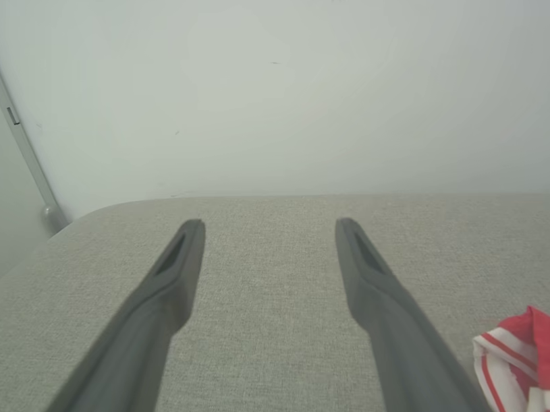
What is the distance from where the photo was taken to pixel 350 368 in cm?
22.1

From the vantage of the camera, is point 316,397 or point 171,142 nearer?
point 316,397

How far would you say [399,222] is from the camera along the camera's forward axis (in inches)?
14.91

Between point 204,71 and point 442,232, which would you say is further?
point 204,71

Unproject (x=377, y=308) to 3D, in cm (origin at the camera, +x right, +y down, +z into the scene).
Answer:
(2.3, 2.3, 7.4)

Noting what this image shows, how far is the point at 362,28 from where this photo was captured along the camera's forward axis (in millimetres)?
527

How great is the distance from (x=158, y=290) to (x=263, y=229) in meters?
0.311

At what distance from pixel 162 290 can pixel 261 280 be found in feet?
0.764

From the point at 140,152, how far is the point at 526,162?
759mm

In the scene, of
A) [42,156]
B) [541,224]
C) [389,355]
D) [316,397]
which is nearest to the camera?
[389,355]

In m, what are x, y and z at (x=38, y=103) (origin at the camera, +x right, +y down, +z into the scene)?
(-0.487, -0.212, 0.682)

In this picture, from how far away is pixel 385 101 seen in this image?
576 millimetres

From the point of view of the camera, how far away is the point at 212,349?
0.809 feet

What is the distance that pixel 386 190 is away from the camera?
0.656 meters

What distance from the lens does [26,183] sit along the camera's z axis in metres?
0.729

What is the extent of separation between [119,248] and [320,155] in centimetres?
40.0

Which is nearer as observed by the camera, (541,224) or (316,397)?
(316,397)

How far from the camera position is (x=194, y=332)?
0.858 feet

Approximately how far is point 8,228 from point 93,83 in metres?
0.354

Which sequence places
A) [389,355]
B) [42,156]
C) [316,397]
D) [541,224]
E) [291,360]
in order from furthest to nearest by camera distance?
[42,156] > [541,224] > [291,360] > [316,397] > [389,355]

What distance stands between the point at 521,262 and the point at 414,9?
16.39 inches

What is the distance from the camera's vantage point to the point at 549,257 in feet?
0.963

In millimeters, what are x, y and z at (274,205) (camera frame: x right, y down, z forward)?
(0, -2, 455)
